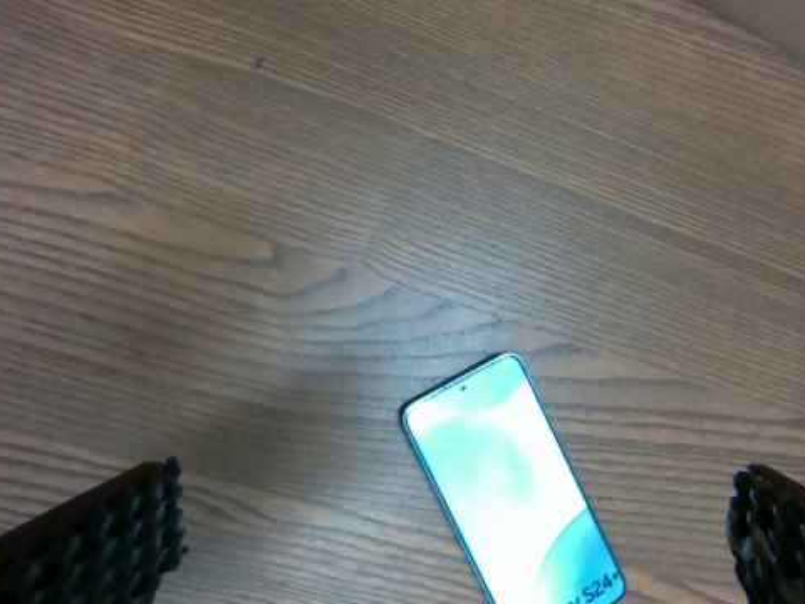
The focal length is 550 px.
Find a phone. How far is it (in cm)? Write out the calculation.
Pixel: (477, 421)
Edge pixels: (453, 527), (573, 470)
Size in the image = sqrt((573 - 453)^2 + (527 - 470)^2) = 133 px
Actual size: about 7.4 cm
Distance from the camera = focal length * actual size / size in the image = 550 * 7.4 / 133 = 30.6 cm
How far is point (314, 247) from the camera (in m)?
0.294
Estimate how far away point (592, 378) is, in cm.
32.8
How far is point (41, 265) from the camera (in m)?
0.261
